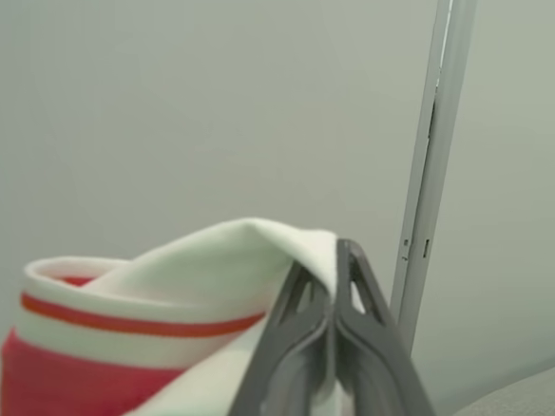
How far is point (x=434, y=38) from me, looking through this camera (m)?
approximately 0.717 m
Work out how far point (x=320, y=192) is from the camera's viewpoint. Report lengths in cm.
approximately 67.6 cm
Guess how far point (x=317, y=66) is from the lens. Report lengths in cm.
approximately 62.7 cm
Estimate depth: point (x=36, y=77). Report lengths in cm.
approximately 47.1 cm
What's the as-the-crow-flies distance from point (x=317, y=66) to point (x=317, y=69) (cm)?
approximately 0.5 cm
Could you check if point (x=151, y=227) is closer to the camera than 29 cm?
nope
